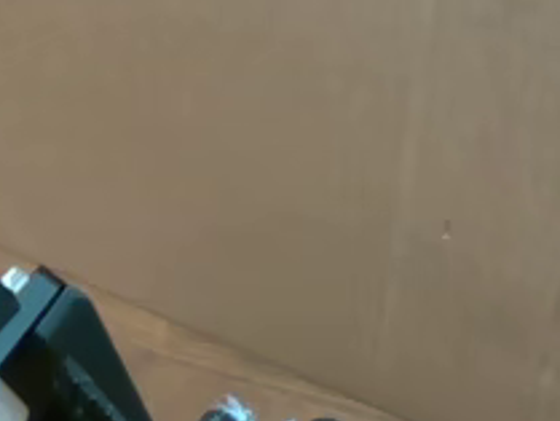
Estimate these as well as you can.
What's the range from the camera to point 263,387 in centimetres?

87.3 cm

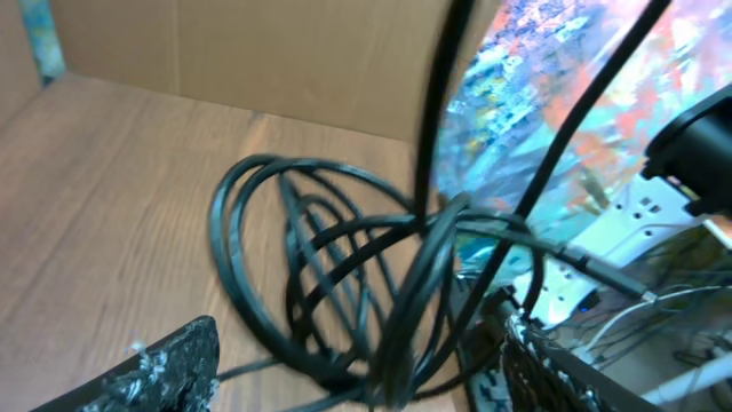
What's the range from the camera to point 515,62 in centimetres?

84.4 cm

